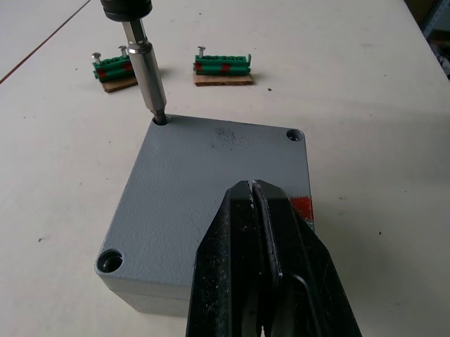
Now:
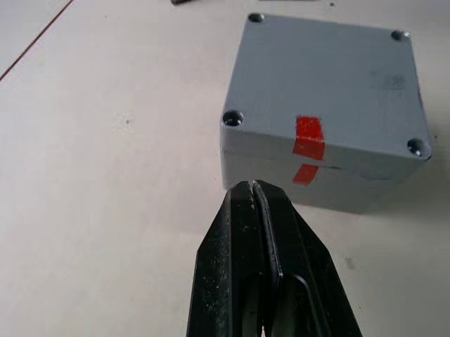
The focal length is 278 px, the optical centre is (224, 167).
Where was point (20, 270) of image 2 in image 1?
out of view
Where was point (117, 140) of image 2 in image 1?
[23, 265]
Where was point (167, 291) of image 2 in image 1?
out of view
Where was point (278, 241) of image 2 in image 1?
on the gripper
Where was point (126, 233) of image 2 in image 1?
out of view
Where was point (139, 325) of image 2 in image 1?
out of view
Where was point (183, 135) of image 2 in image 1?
hidden
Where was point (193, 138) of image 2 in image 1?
hidden
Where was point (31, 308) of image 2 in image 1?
out of view
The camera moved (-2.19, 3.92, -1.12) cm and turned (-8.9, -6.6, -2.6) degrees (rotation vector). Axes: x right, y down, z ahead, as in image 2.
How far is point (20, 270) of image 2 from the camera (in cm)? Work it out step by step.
Match in image 1: out of view, so can't triangulate
Estimated depth ≈ 12.9 cm
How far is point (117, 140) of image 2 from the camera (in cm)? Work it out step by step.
Match in image 1: (23, 265)
Lens distortion: small
With the camera's turn undone = (23, 265) rotated by (8.9, 6.6, 2.6) degrees = (72, 206)
Disparity in y = 206 - 140 = 66 px
Pixels from centre = 206 - 167 = 39 px
Depth = (focal length * move down - pixels from centre * move ahead) / disparity = (278 * 3.92 - 39 * (-1.12)) / 66 = (1089.76 - (-43.68)) / 66 = 1133.44 / 66 = 17.2 cm
